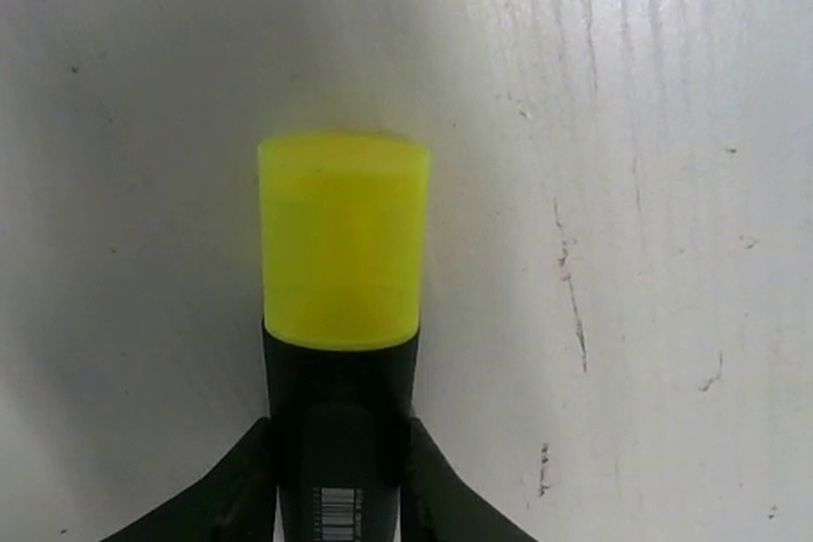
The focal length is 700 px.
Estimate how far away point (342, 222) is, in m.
0.108
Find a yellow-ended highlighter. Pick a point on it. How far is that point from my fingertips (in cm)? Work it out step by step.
Where the fingertips would meet: at (340, 432), depth ≈ 14.9 cm
Yellow-ended highlighter: at (340, 195), depth ≈ 10.5 cm
Ahead = object depth - fingertip depth = 10.5 - 14.9 = -4.4 cm
Right of the fingertips ≈ 0.2 cm
Down from the fingertips ≈ -4.0 cm
Total distance = sqrt(ahead^2 + right^2 + down^2) = sqrt((-4.4)^2 + 0.2^2 + (-4.0)^2) = 5.9 cm
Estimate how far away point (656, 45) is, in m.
0.105
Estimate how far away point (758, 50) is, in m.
0.105
